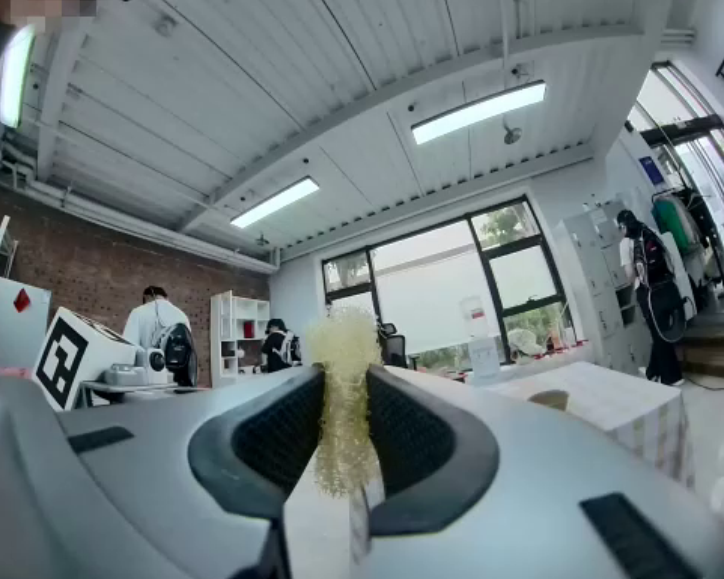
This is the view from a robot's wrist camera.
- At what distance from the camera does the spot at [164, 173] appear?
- I'd say 70.5 in.
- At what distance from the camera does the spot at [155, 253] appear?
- I'd say 95.2 in.
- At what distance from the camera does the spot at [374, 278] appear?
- I'd say 151.1 in.
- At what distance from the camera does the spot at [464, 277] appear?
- I'd say 129.8 in.
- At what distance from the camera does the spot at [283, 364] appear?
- I'd say 117.8 in.
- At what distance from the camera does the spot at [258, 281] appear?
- I'd say 160.3 in.
